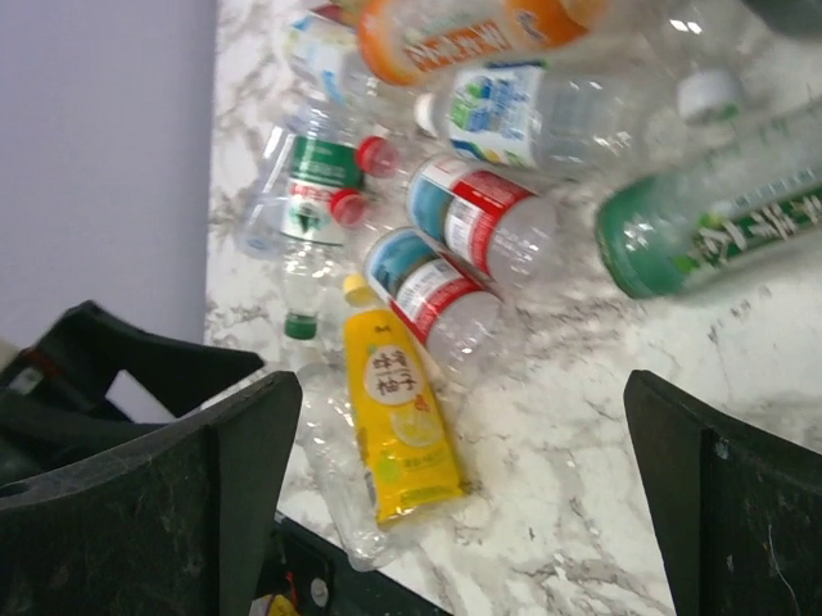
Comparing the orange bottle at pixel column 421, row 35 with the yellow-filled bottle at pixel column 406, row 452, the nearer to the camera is the orange bottle.
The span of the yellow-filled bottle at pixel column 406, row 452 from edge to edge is 2.4 inches.
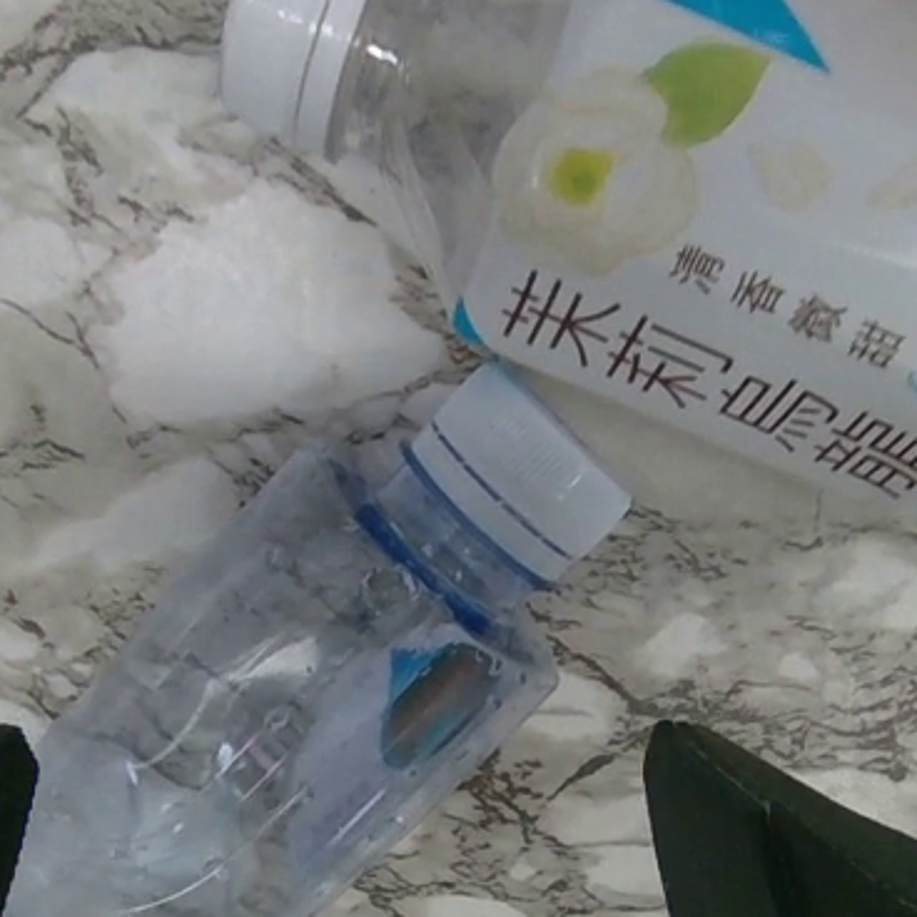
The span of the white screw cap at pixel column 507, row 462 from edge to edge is 0.7 inches.
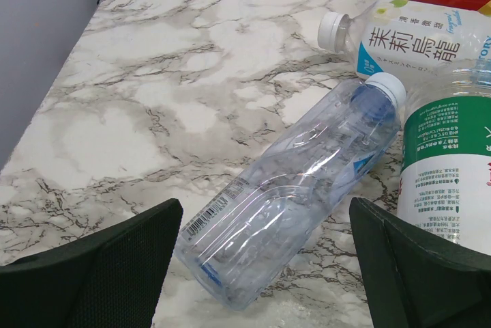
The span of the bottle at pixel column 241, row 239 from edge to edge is 2.1 inches.
